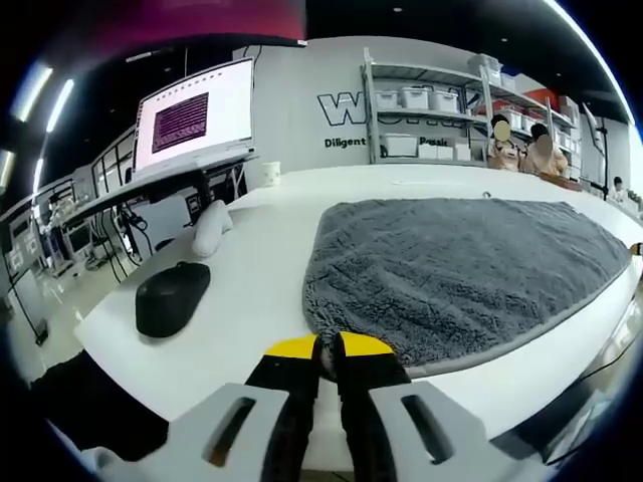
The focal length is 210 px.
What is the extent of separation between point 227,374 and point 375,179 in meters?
0.621

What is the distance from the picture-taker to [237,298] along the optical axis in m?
0.170

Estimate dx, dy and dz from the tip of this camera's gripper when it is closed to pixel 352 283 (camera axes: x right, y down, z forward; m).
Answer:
(0.024, -0.017, 0.042)

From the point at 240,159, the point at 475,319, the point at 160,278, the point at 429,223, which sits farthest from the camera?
the point at 240,159

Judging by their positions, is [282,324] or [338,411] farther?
[282,324]

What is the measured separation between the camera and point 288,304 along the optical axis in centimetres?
15.9

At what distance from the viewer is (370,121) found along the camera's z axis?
2326mm

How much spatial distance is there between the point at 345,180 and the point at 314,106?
2329 millimetres

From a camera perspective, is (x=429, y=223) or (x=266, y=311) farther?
(x=429, y=223)

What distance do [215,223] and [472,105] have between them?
3.553 m

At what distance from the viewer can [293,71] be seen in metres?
2.142

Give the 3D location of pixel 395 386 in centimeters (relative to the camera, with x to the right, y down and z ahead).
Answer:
(2.5, 5.3, 6.2)

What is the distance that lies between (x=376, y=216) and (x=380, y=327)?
204mm

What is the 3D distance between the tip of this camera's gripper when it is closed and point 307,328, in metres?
0.016

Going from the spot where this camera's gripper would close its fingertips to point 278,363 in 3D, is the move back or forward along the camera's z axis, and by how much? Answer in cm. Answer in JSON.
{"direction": "back", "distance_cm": 4.5}

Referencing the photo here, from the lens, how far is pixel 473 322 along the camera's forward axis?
0.108 m

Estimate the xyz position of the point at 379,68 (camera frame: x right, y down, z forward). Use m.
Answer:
(0.597, -1.921, 1.735)

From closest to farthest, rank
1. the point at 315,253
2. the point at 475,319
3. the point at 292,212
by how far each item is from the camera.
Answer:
the point at 475,319, the point at 315,253, the point at 292,212

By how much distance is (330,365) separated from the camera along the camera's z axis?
0.334 ft

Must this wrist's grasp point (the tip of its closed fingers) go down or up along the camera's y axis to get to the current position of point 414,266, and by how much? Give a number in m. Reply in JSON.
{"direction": "up", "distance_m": 0.028}

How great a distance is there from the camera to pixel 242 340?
0.415 feet

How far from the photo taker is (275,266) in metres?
0.214

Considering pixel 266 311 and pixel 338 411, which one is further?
pixel 266 311

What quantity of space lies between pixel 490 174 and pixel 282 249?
1.010 metres

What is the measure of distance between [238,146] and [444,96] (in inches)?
95.22

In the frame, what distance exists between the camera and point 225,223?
313 mm

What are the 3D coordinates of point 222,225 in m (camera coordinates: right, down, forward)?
(-0.160, -0.024, 0.302)
